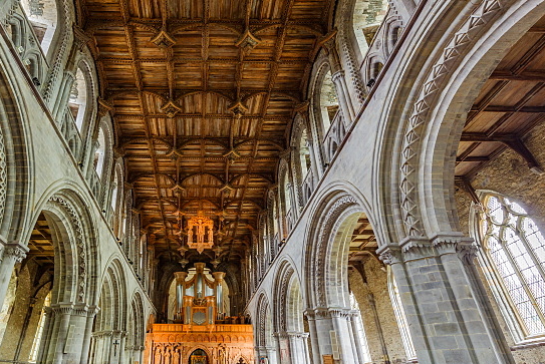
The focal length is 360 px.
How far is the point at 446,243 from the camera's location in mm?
5934

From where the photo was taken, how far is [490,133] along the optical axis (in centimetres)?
934

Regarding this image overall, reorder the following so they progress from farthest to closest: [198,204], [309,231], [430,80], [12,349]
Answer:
1. [198,204]
2. [12,349]
3. [309,231]
4. [430,80]

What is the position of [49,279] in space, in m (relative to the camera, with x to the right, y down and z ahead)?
(-10.45, 4.55, 15.09)

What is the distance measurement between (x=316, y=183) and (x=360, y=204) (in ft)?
10.3

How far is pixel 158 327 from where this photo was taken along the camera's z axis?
19.4m

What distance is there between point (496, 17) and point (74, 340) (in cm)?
1062

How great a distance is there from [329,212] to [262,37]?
18.3 feet

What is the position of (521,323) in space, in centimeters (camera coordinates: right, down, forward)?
(579, 348, 1019)

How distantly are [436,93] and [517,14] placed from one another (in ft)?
4.59

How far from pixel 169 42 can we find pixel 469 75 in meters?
7.68

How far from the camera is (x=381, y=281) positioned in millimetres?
15813

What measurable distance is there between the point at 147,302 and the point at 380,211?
1561cm

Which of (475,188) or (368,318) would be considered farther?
(368,318)

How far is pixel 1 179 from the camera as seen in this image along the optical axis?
5167 millimetres

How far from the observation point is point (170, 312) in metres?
22.8

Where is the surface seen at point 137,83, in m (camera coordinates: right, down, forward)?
(-4.71, -3.31, 11.72)

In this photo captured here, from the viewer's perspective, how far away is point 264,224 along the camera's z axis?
60.7ft

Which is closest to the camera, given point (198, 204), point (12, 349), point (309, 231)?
point (309, 231)

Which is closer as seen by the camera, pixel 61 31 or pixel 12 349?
pixel 61 31

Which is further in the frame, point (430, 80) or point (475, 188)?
point (475, 188)

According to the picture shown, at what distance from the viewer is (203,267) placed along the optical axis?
20902mm

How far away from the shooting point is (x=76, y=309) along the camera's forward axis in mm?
8788
